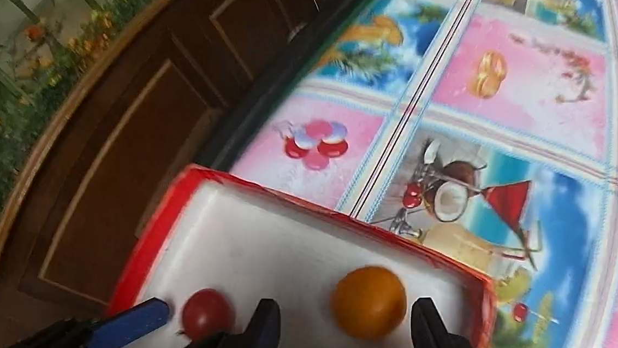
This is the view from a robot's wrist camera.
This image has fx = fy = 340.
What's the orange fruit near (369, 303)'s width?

3.3 cm

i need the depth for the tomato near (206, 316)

16.1 cm

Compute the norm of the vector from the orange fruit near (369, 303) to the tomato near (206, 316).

8.8 cm

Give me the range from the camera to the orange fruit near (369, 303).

13.5 cm

